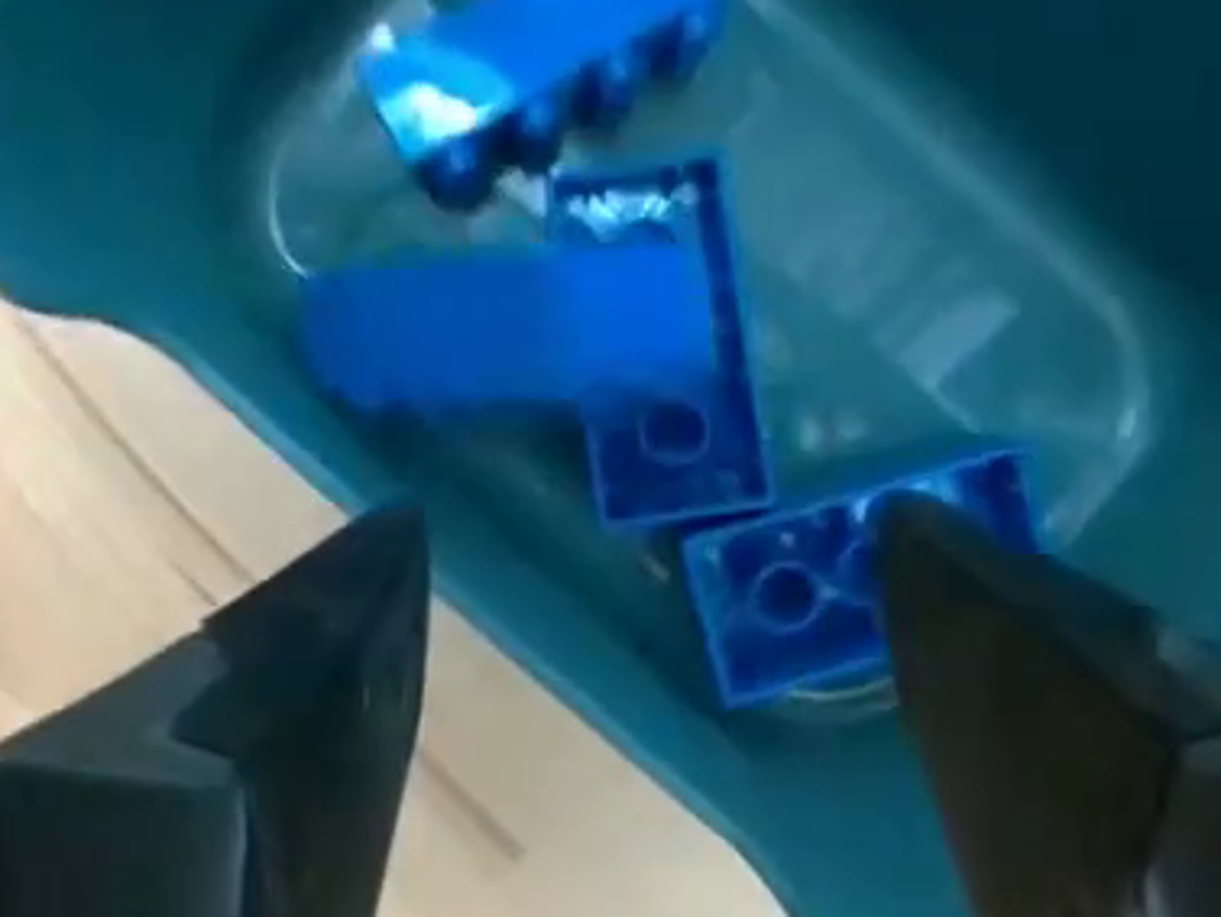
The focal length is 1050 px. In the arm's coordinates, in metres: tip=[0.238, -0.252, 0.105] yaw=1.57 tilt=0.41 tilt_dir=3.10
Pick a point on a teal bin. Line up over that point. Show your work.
Teal bin: at (79, 202)
Going straight down, the gripper lands at: (592, 491)
Error right in the image ~ -0.076 m
Error up in the image ~ 0.044 m
Image right, in the arm's axes = (cos(yaw), sin(yaw)) = (cos(1.57), sin(1.57)) = (0.001, 1.000)
Image up, in the arm's axes = (-sin(yaw), cos(yaw)) = (-1.000, 0.001)
Move = error right * image right + error up * image up = -0.076 * (0.001, 1.000) + 0.044 * (-1.000, 0.001) = (-0.044, -0.076) m
New position = tip + move = (0.238, -0.252) + (-0.044, -0.076) = (0.194, -0.328) m
Length of the move = sqrt((-0.044)**2 + (-0.076)**2) = 0.088 m
Lined up before moving (within 0.02 m)? 0.088 >= 0.02, so no
